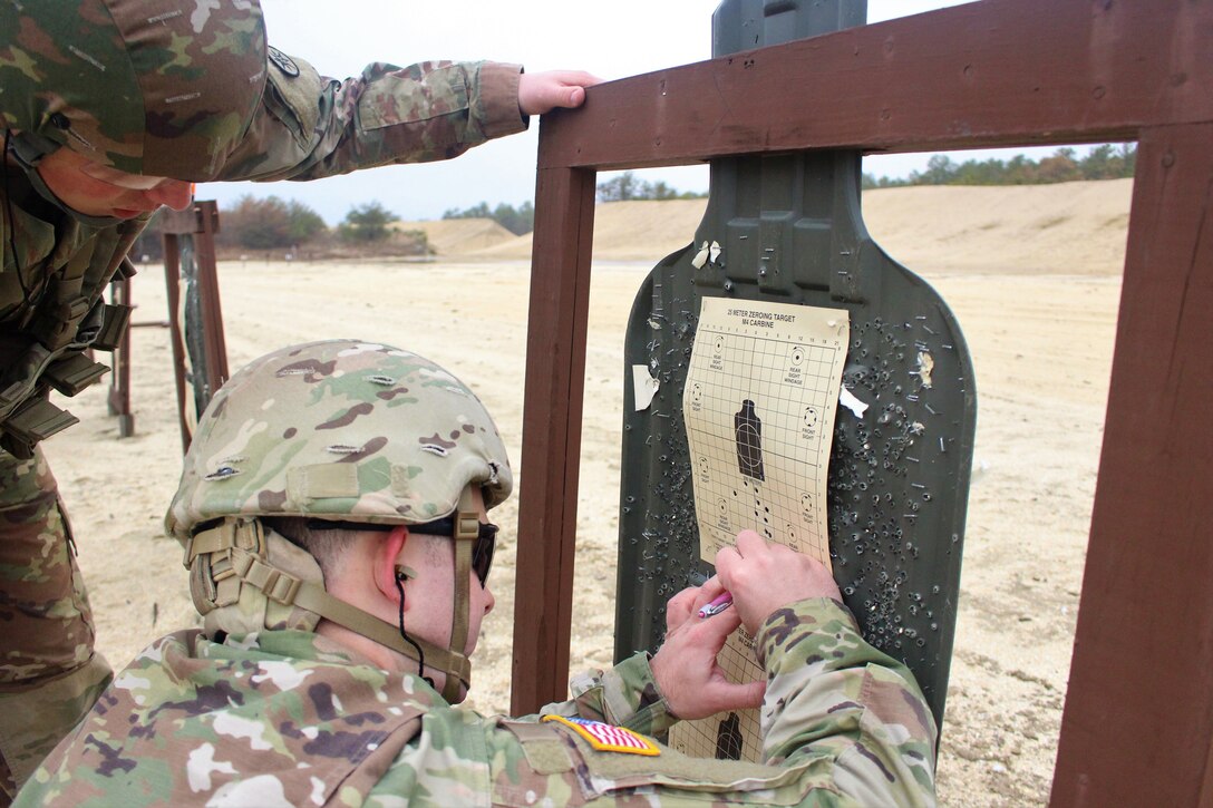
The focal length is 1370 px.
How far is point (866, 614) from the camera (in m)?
1.12
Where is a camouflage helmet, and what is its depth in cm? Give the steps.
Position in the image: (335, 476)
Opposite edges: (184, 561), (483, 408)
Apparent size = √((483 − 184)² + (561 − 408)²) = 336 px
Physical size ≈ 25.6 cm
Distance = focal length × physical size ÷ apparent size = 1370 × 25.6 ÷ 336 = 104.4 cm
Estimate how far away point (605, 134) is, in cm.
127.2
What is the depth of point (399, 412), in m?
1.07
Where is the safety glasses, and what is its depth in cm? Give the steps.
Position in the image: (433, 531)
Opposite edges: (307, 521), (494, 547)
Apparent size = √((494 − 307)² + (547 − 521)²) = 189 px
Physical size ≈ 15.1 cm
Distance = focal length × physical size ÷ apparent size = 1370 × 15.1 ÷ 189 = 109.5 cm
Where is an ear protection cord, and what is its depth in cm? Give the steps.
Position in the image: (404, 633)
Opposite edges: (396, 570), (429, 685)
Apparent size = √((429 − 396)² + (685 − 570)²) = 120 px
Physical size ≈ 9.2 cm
Distance = focal length × physical size ÷ apparent size = 1370 × 9.2 ÷ 120 = 105.0 cm
